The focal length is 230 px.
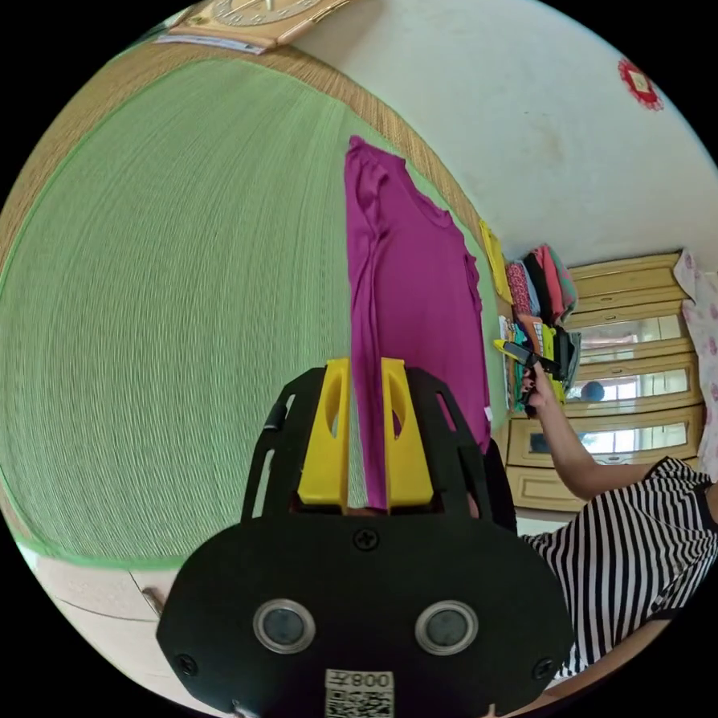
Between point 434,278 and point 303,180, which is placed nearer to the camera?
point 303,180

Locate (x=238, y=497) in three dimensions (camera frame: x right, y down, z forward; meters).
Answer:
(-0.093, 0.104, 0.139)

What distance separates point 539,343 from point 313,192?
845 millimetres

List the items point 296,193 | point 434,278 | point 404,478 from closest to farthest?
point 404,478, point 296,193, point 434,278

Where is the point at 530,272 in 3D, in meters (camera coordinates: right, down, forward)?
(0.926, -0.481, 0.971)

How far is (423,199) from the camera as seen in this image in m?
0.410

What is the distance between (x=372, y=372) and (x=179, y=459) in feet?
0.636

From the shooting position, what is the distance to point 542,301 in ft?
3.084

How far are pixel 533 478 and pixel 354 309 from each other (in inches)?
69.73

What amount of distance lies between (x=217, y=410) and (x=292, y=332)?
93 millimetres

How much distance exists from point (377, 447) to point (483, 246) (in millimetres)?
901

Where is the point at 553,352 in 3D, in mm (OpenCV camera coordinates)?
(762, -36, 691)

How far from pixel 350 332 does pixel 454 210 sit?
2.070 feet

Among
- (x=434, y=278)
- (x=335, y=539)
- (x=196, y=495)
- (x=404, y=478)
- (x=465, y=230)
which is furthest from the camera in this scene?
(x=465, y=230)

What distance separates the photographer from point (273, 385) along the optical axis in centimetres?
17.9

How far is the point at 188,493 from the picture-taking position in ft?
0.378

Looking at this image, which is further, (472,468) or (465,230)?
(465,230)

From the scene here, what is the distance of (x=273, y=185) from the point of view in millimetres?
193

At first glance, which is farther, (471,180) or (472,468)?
(471,180)

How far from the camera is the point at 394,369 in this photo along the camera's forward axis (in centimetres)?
11.2

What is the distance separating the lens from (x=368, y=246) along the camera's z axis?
0.266 metres

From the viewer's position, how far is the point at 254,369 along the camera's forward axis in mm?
169

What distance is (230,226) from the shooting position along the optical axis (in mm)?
164
